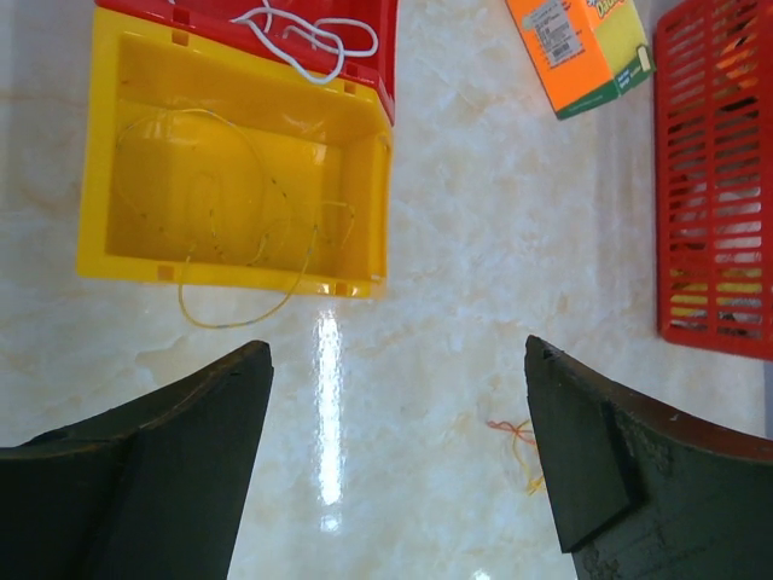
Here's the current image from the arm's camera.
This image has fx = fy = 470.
Which way the orange box at (586, 45) moves to reach the yellow bin at (237, 174), left or right in the image: left.
For the orange box at (586, 45) versus the yellow bin at (237, 174) in the camera frame, the vertical direction is up.
